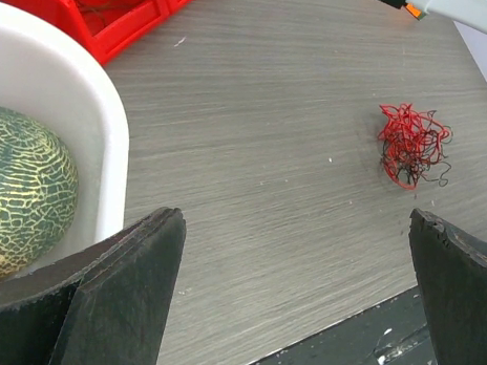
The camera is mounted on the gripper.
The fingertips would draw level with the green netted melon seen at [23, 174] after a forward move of 7.6 centimetres.
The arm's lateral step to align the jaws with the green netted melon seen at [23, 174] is 16.7 centimetres to the left.
